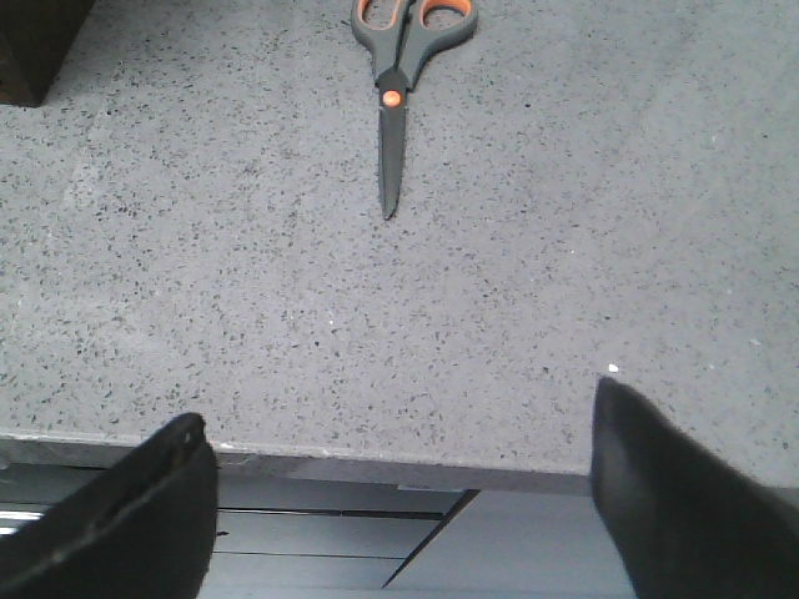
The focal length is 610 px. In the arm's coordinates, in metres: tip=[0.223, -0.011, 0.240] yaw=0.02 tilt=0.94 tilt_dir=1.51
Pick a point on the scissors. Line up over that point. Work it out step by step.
Scissors: pixel (401, 46)
Where the gripper would land: (375, 568)
Offset right in the image ≈ 0.015 m
Offset up in the image ≈ 0.290 m
Image right, in the arm's axes = (cos(yaw), sin(yaw)) = (cos(0.02), sin(0.02)) = (1.000, 0.020)
Image up, in the arm's axes = (-sin(yaw), cos(yaw)) = (-0.020, 1.000)
Move = offset right × image right + offset up × image up = 0.015 × (1.000, 0.020) + 0.290 × (-0.020, 1.000) = (0.009, 0.290) m
Goal = tip + move = (0.223, -0.011) + (0.009, 0.290) = (0.232, 0.279) m
Distance to move = √(0.009² + 0.290²) = 0.290 m
Lined up before moving (within 0.02 m)? 0.290 ≥ 0.02, so no
